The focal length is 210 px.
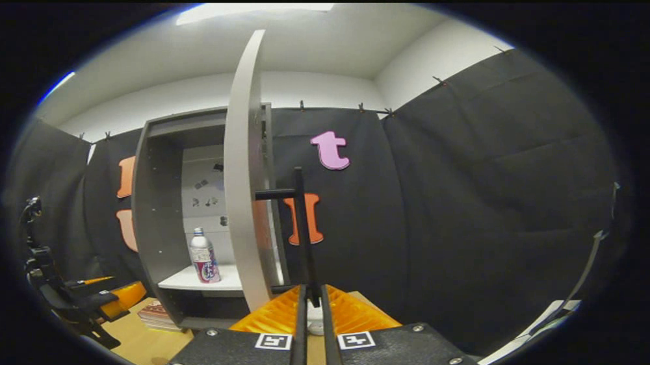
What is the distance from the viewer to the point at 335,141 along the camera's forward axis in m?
1.13

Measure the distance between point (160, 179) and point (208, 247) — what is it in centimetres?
32.8

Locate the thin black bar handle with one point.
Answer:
(301, 228)

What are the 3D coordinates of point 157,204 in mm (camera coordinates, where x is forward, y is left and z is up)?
(499, 530, -62)

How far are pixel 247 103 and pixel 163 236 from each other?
0.67 meters

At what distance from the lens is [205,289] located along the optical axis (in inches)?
16.39

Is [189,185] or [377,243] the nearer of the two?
[189,185]

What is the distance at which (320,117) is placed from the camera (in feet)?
3.92

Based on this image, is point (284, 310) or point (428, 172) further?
point (428, 172)

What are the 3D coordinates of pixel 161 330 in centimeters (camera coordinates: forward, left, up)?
(33.6, 53.3, -53.2)

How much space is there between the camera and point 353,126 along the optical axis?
3.949 feet

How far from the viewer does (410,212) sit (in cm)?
107.9

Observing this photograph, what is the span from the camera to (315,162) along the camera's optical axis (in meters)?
1.08

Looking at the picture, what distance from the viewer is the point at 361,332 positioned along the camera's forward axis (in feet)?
0.19

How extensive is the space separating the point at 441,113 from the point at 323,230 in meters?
0.93

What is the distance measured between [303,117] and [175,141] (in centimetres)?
75.0

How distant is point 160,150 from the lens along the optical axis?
1.760 feet

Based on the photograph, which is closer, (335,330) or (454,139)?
(335,330)
